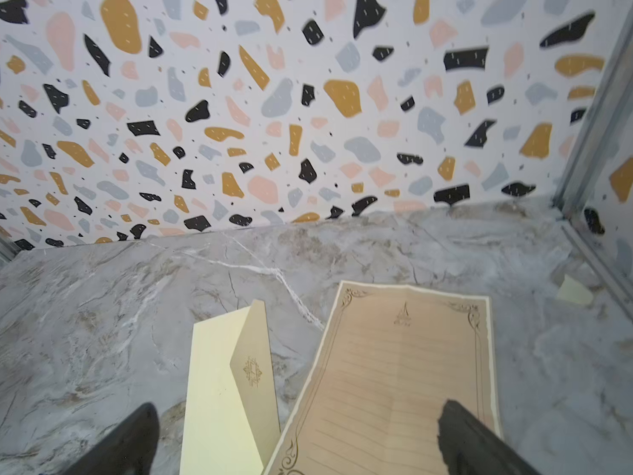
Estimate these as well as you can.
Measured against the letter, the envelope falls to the left in the image.
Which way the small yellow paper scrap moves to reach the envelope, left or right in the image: left.
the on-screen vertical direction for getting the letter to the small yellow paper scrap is up
